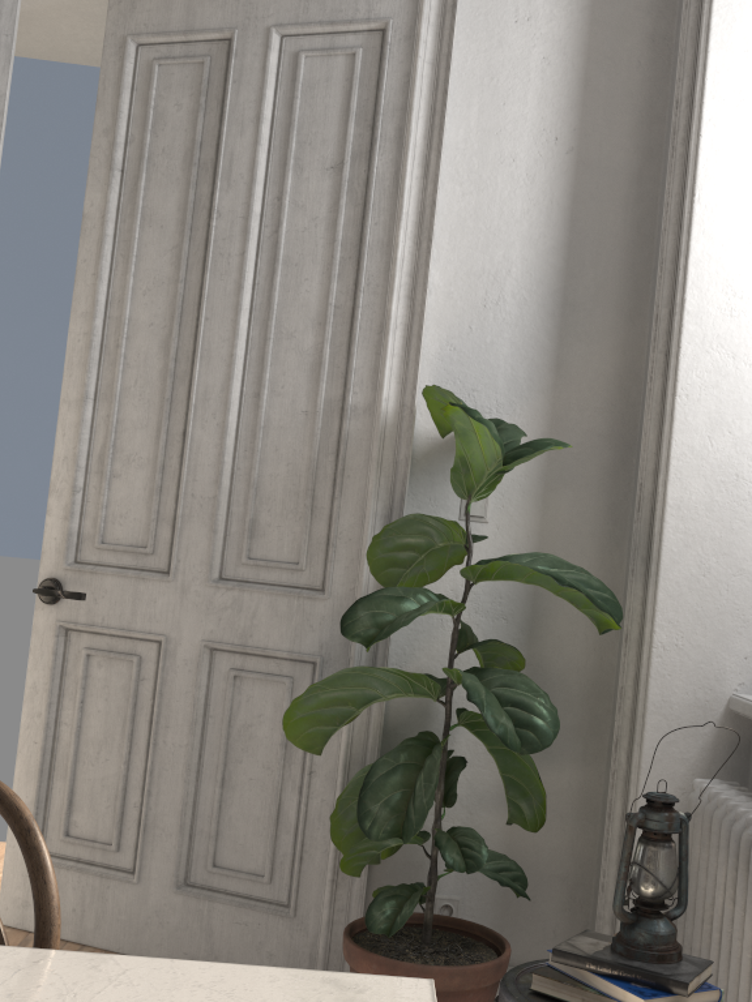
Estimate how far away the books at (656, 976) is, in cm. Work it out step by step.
Endpoints: (556, 945), (704, 981)
Real span ≈ 24.0 cm
Span in the image = √((704 − 556)² + (981 − 945)²) = 152 px
Focal length ≈ 1160 px
Distance from the camera = focal length × real span ÷ span in the image = 1160 × 24.0 ÷ 152 = 183.2 cm
